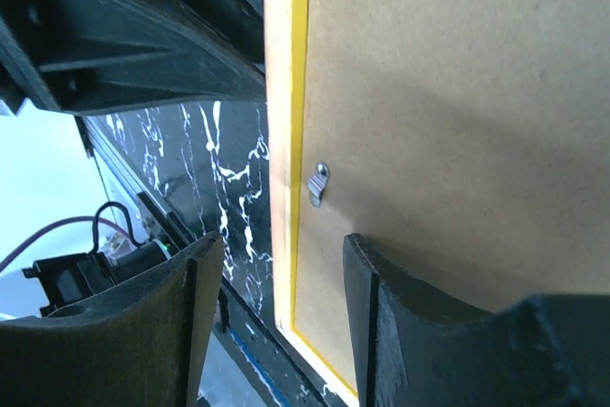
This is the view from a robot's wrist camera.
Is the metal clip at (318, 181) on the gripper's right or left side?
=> right
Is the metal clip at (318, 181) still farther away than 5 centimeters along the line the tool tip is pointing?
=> no
